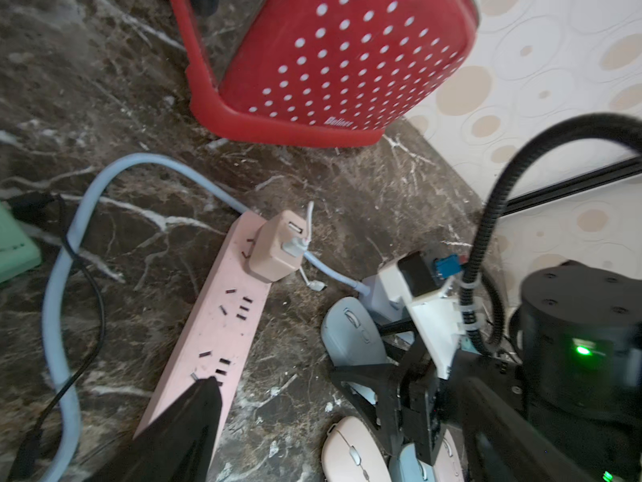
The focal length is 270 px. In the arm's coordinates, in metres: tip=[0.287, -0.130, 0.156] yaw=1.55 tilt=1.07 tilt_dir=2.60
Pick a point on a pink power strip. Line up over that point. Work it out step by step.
Pink power strip: at (221, 321)
Where the gripper would land: (199, 378)
Gap right in the picture ≈ 0.000 m
Gap up in the picture ≈ 0.035 m
Picture right, in the arm's axes = (cos(yaw), sin(yaw)) = (cos(1.55), sin(1.55)) = (0.021, 1.000)
Picture up, in the arm's axes = (-sin(yaw), cos(yaw)) = (-1.000, 0.021)
Move = gap right × picture right + gap up × picture up = 0.000 × (0.021, 1.000) + 0.035 × (-1.000, 0.021) = (-0.035, 0.001) m
Target = tip + move = (0.287, -0.130) + (-0.035, 0.001) = (0.252, -0.129) m
Distance to move = √((-0.035)² + 0.001²) = 0.035 m
Already lined up (within 0.02 m)? 0.035 ≥ 0.02, so no
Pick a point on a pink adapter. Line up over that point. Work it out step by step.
Pink adapter: at (274, 246)
Where the gripper would land: (199, 378)
Gap right in the picture ≈ 0.012 m
Gap up in the picture ≈ 0.078 m
Picture right, in the arm's axes = (cos(yaw), sin(yaw)) = (cos(1.55), sin(1.55)) = (0.021, 1.000)
Picture up, in the arm's axes = (-sin(yaw), cos(yaw)) = (-1.000, 0.021)
Move = gap right × picture right + gap up × picture up = 0.012 × (0.021, 1.000) + 0.078 × (-1.000, 0.021) = (-0.078, 0.014) m
Target = tip + move = (0.287, -0.130) + (-0.078, 0.014) = (0.209, -0.116) m
Distance to move = √((-0.078)² + 0.014²) = 0.079 m
Already lined up (within 0.02 m)? 0.079 ≥ 0.02, so no
